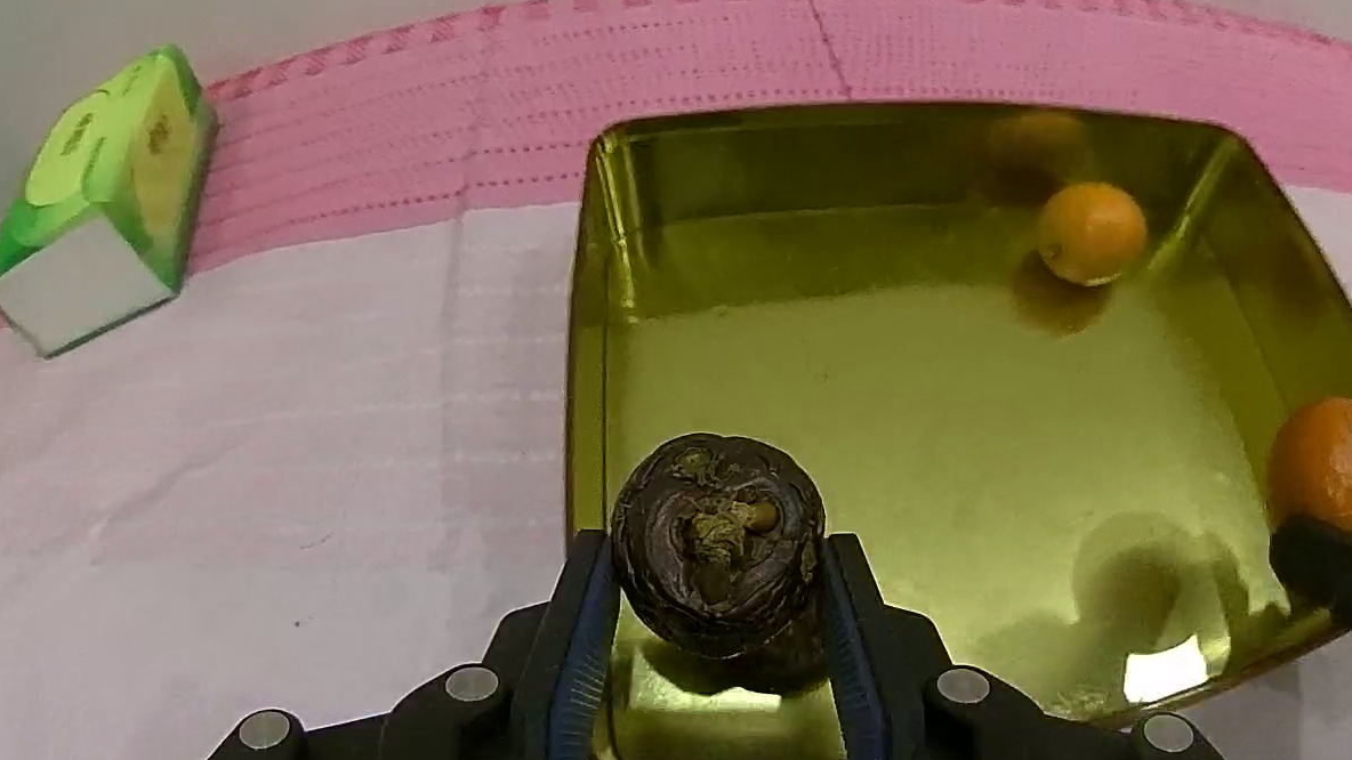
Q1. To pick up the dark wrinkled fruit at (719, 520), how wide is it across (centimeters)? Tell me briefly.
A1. Maybe 3.4 cm.

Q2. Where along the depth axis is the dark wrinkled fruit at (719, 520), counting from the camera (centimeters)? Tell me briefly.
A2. Looks like 11.1 cm.

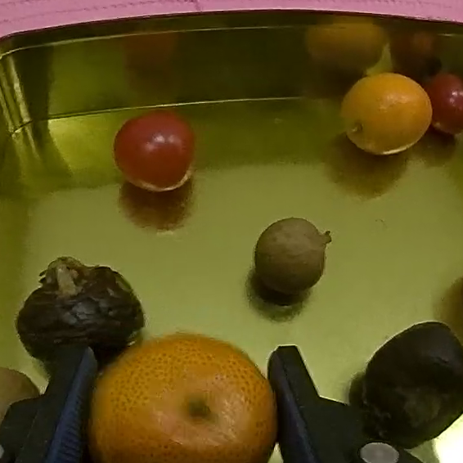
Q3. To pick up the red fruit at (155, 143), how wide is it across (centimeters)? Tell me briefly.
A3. Maybe 2.9 cm.

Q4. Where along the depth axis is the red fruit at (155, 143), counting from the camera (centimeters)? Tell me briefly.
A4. Looks like 17.6 cm.

